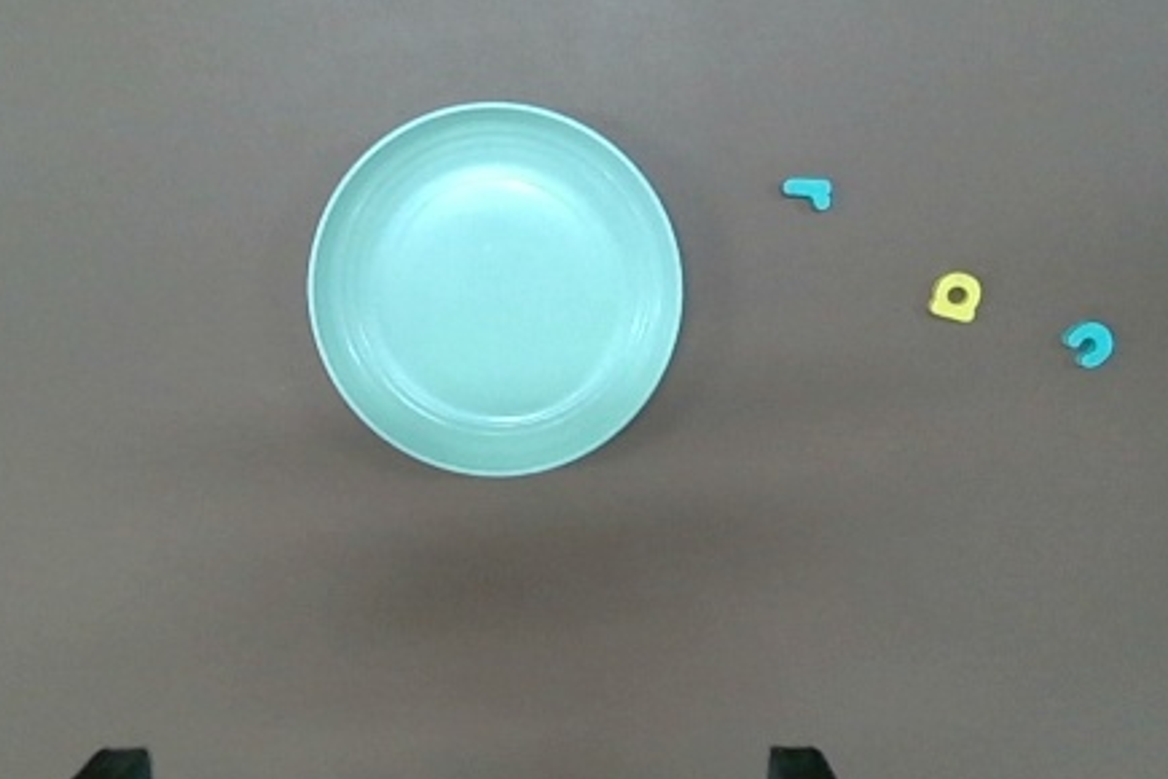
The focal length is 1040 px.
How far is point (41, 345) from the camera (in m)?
0.582
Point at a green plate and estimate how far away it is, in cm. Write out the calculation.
Position in the image: (495, 283)
Opposite edges: (495, 103), (495, 474)
Apparent size = 474 - 103 = 371 px
True size: about 19.6 cm
Depth = focal length * true size / apparent size = 1040 * 19.6 / 371 = 54.9 cm
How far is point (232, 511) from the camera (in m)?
0.599
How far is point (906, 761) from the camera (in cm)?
62.1
